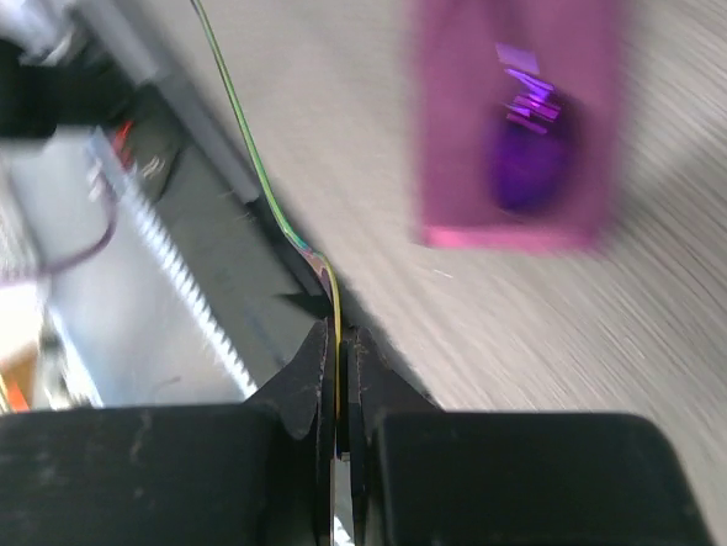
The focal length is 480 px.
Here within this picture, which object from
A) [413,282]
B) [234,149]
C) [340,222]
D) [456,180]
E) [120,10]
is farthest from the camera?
[120,10]

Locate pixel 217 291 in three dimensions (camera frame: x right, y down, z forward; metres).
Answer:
(-0.121, 0.015, 0.398)

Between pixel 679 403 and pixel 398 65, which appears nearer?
pixel 679 403

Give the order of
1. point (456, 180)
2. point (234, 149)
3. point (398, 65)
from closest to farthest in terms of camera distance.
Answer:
point (456, 180)
point (398, 65)
point (234, 149)

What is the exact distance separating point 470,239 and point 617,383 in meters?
0.090

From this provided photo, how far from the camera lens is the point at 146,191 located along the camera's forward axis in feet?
1.415

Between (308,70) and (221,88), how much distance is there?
0.293 ft

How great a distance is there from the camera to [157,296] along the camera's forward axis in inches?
18.71

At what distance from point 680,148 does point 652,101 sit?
2.0cm

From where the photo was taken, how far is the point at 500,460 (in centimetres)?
3.2

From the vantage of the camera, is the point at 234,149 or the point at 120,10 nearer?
the point at 234,149

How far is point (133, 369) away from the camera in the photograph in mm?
562

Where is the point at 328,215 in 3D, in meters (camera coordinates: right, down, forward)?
(-0.022, -0.036, 0.299)

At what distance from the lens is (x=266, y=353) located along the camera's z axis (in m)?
0.373

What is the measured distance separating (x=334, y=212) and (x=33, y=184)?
1.823 feet

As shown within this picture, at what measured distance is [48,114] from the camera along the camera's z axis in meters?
0.362

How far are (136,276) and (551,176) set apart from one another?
17.46 inches

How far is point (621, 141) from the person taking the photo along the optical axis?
18.7 cm

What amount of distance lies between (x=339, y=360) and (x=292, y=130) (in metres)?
0.226

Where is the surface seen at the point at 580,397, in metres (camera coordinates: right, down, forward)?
(0.099, 0.057, 0.221)

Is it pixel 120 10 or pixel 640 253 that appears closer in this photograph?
pixel 640 253

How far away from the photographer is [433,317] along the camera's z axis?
265 millimetres

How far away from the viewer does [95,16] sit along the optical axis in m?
0.425
